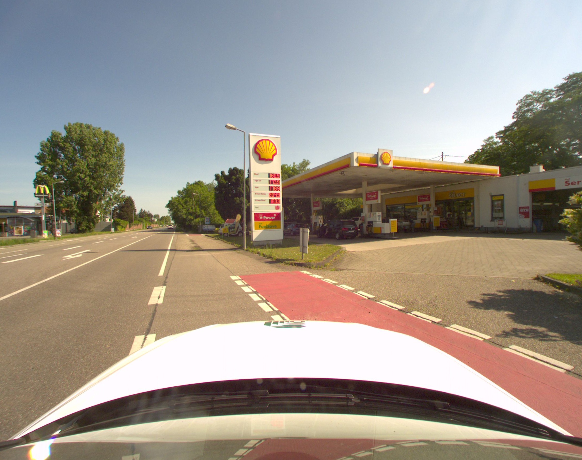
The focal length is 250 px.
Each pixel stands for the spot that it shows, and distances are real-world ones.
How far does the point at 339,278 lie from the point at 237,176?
39.9m

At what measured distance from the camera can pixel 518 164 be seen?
41319 millimetres

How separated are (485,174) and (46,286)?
26723mm

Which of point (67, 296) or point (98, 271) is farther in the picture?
point (98, 271)

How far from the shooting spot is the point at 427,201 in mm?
26216

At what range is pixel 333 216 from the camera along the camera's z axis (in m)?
47.7

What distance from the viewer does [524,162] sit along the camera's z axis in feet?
134

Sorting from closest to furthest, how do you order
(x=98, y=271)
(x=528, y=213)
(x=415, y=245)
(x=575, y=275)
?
(x=575, y=275) < (x=98, y=271) < (x=415, y=245) < (x=528, y=213)

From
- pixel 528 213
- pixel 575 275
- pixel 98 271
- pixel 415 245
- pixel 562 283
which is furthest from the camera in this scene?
pixel 528 213

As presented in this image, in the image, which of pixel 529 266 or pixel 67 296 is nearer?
pixel 67 296

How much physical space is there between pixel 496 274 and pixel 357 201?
41.5 meters

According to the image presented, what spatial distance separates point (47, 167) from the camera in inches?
1989

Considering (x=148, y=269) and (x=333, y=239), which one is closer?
(x=148, y=269)

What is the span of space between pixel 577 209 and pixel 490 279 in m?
2.47

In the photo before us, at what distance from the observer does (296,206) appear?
1865 inches

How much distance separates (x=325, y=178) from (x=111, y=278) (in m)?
15.6

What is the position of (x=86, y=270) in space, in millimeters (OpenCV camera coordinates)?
(-7030, 1379, 8340)

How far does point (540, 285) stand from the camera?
6.42 metres

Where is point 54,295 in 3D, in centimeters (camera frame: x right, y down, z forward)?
(-523, 143, 534)

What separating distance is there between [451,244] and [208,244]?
16.4 meters

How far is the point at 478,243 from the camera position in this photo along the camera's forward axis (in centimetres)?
1473

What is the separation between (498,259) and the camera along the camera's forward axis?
10.1m

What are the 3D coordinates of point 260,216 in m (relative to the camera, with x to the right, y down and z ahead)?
(-1.96, -0.88, 15.71)
